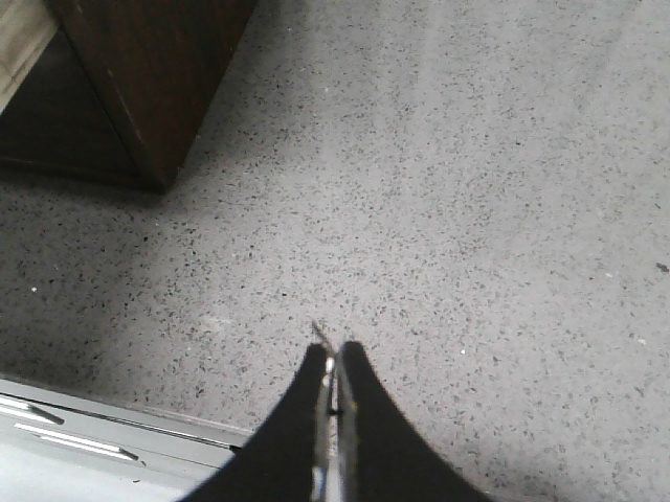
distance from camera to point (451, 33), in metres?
0.395 metres.
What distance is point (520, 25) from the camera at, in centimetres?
39.8 centimetres.
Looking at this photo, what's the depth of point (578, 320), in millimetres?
270 millimetres.
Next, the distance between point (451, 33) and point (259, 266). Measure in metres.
0.241 metres.
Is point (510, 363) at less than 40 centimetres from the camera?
Yes.
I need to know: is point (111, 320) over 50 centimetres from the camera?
No.
